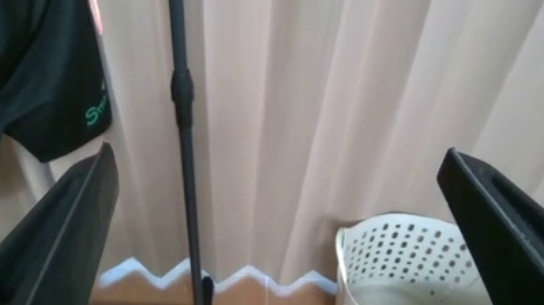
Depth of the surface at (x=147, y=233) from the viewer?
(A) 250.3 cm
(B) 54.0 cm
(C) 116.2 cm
C
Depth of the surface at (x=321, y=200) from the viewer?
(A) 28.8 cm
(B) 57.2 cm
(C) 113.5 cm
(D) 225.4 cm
C
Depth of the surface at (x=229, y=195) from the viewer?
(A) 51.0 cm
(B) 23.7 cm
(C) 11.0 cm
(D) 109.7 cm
D
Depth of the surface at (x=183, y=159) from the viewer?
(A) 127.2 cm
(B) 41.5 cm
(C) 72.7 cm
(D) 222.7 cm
C
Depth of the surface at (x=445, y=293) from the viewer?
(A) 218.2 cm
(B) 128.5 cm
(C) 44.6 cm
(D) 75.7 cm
B
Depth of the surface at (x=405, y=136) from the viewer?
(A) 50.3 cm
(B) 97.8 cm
B
